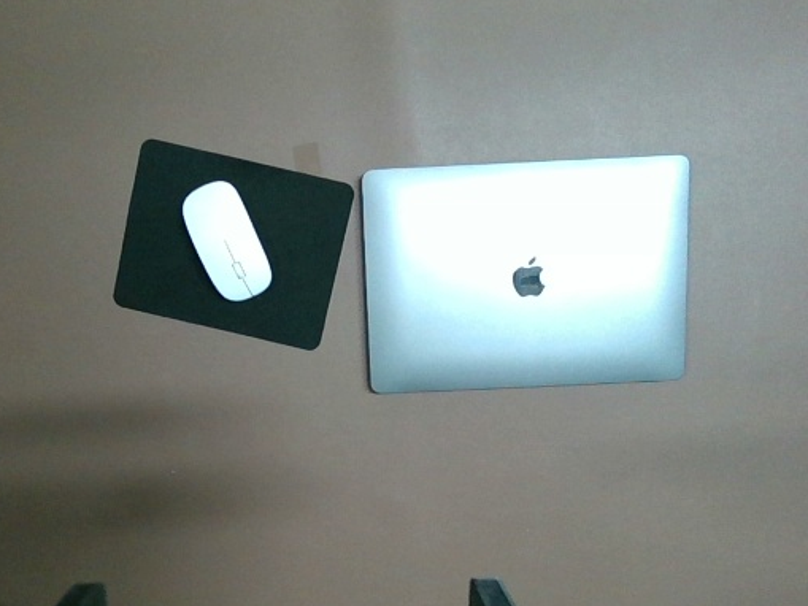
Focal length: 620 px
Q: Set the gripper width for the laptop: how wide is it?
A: 0.209 m
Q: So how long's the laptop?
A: 0.304 m
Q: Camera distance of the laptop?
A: 0.580 m
